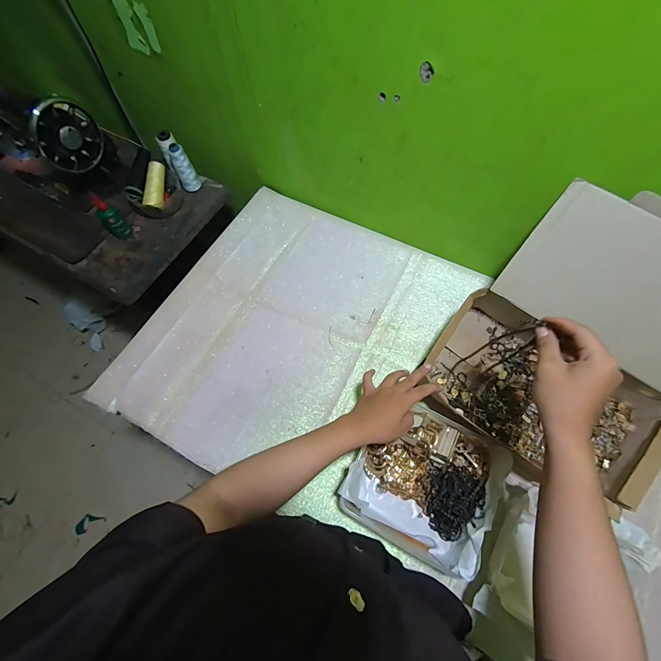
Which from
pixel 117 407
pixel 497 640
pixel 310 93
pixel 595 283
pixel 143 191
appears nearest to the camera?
pixel 497 640

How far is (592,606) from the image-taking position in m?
0.260

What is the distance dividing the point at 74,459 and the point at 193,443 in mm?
1045

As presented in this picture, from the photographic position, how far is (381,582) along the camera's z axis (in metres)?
0.268

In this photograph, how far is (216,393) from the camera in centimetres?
61.2

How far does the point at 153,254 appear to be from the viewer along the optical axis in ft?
2.479

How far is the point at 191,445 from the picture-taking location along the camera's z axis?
0.569 meters

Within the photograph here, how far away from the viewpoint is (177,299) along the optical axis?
0.683 m

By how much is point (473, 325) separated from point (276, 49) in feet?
1.894

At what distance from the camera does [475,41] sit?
1.305 ft

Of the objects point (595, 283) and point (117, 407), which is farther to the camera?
point (117, 407)

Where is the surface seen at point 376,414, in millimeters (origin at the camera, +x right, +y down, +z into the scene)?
(65, 118, 451)

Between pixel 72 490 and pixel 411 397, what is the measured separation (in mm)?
1396

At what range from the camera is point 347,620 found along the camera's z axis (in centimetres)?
21.5

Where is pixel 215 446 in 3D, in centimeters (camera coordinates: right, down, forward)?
(-20.1, 20.3, 56.4)

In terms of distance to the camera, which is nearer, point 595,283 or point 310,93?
point 595,283

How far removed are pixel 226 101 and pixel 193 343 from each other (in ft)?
1.657

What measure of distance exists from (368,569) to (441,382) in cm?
37.8

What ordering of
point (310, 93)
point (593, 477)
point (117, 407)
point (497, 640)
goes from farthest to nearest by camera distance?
point (117, 407), point (310, 93), point (497, 640), point (593, 477)

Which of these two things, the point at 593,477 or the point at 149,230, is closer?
the point at 593,477

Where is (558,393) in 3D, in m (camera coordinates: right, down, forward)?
(0.216, 0.060, 0.307)

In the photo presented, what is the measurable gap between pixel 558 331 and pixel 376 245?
1.538 feet

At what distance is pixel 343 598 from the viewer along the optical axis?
22.8 centimetres
